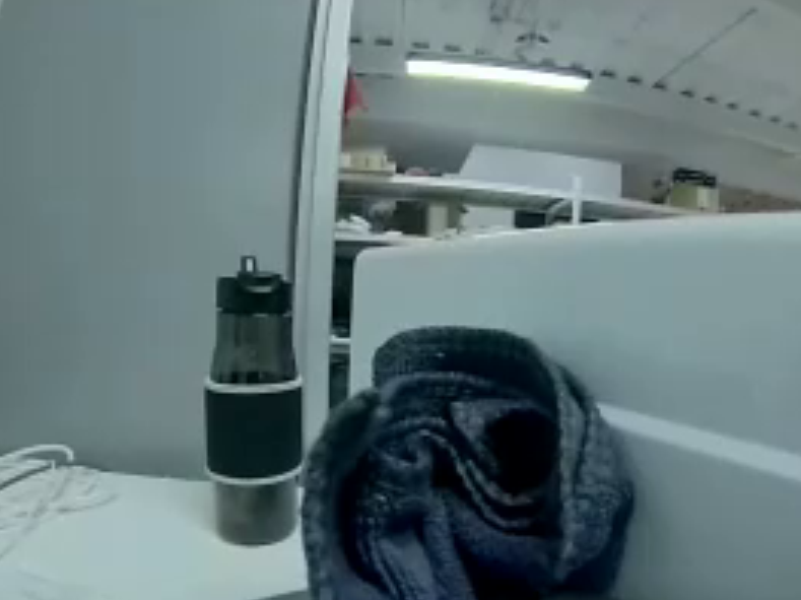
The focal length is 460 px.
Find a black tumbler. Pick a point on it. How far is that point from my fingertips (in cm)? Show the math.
Where the fingertips would meet: at (463, 564), depth: about 11.0 cm
Black tumbler: at (257, 379), depth: about 39.6 cm
Forward = object depth - fingertip depth = 39.6 - 11.0 = 28.6 cm
Right of the fingertips: about -16.4 cm
Down from the fingertips: about -3.0 cm
Straight-line distance = sqrt(forward^2 + right^2 + down^2) = sqrt(28.6^2 + (-16.4)^2 + (-3.0)^2) = 33.1 cm
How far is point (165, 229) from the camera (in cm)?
55.5
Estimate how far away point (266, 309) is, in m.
0.397
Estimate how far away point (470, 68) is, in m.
2.543
